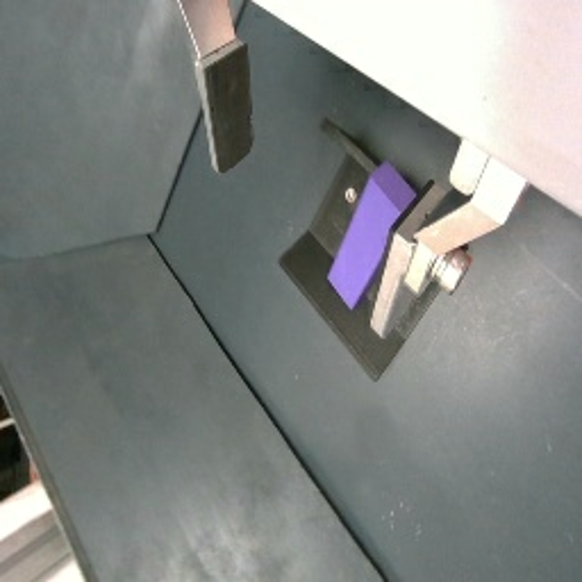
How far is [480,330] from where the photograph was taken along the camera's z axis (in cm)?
28.5

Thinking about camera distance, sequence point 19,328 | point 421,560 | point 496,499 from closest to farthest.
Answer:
point 496,499
point 421,560
point 19,328

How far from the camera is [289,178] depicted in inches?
14.17

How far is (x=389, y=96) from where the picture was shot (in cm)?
30.5

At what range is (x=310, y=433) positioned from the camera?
0.373m

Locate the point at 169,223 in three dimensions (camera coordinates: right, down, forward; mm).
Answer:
(-147, -64, 452)

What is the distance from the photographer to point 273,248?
37.6cm

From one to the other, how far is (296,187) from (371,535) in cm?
26.9

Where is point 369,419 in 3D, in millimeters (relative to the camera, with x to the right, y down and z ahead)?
(81, 92, 339)

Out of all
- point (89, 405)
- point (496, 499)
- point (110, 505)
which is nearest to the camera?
point (496, 499)

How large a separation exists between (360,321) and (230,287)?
0.163 metres

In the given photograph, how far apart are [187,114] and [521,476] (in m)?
0.414

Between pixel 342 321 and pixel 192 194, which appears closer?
pixel 342 321

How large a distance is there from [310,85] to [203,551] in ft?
1.160

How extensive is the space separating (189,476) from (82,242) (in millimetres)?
266

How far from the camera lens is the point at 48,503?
398 millimetres

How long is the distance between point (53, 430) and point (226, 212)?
25.9cm

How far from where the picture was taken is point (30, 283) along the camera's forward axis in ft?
1.455

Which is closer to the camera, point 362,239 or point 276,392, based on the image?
point 362,239

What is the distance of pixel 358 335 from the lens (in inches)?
12.11

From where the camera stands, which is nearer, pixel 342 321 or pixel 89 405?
pixel 342 321

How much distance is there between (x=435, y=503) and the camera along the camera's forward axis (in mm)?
314

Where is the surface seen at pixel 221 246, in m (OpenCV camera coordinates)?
(-0.073, -0.038, 0.412)
